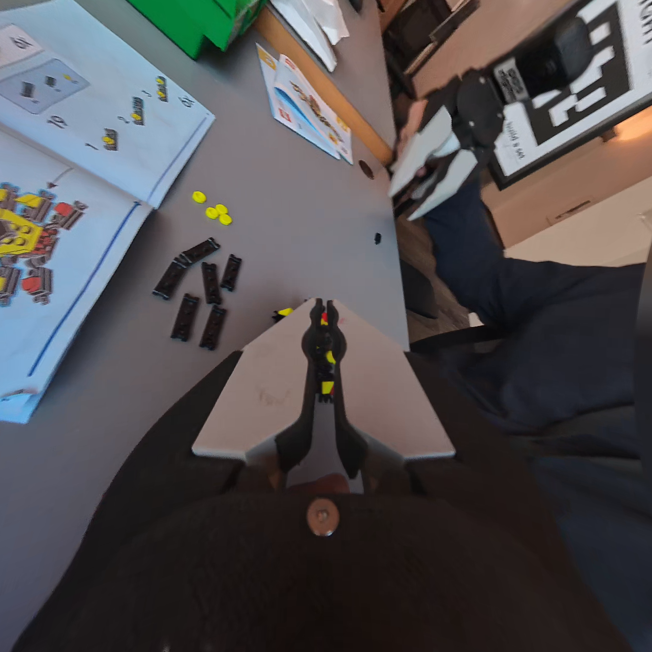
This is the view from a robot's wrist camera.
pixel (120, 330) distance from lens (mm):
135
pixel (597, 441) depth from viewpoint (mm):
257
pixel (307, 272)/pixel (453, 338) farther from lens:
pixel (453, 338)
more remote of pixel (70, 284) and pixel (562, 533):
pixel (562, 533)
